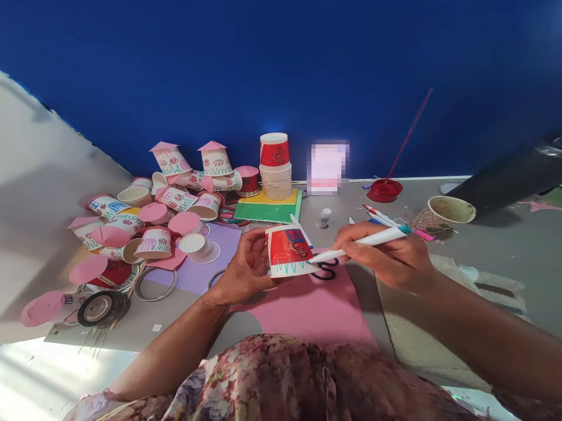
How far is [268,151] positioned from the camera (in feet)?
1.211

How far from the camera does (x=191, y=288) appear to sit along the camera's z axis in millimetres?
350

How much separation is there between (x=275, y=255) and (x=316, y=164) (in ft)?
0.996

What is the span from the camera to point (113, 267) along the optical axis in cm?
31.3

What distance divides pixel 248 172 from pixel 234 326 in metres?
0.402

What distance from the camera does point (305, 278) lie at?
1.181 ft

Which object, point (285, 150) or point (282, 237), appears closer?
point (282, 237)

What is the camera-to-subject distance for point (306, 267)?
239 mm

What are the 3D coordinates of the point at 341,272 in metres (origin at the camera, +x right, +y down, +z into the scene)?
(0.109, 0.154, 0.362)

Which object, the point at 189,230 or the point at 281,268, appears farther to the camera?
the point at 189,230

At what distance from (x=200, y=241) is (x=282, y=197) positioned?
23.8 centimetres

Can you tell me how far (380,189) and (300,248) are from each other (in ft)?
1.089

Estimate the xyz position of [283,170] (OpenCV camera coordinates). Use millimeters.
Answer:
(5, -120, 427)

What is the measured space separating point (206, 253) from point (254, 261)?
0.394 feet

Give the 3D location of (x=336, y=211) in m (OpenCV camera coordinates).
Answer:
(0.129, 0.003, 0.470)

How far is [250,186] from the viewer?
468 mm

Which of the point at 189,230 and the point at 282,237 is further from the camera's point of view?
the point at 189,230

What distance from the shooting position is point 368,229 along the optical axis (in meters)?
0.199

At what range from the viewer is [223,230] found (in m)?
0.442

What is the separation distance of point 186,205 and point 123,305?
0.901 ft

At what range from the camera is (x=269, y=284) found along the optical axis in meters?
0.255
